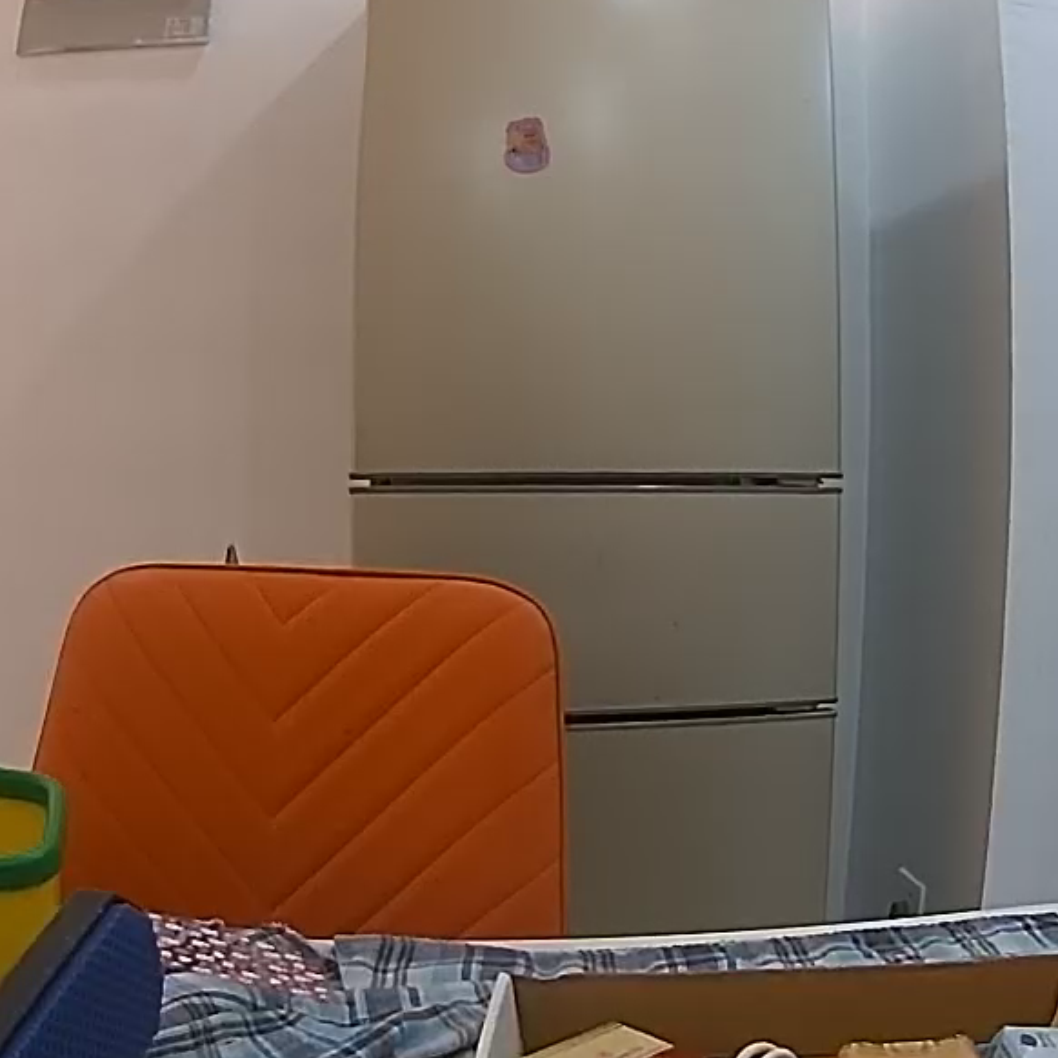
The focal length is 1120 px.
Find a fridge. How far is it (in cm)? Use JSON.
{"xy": [600, 164], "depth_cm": 111.7}
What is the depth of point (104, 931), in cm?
9.9
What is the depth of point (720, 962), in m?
0.52
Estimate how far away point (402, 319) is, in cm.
109.7
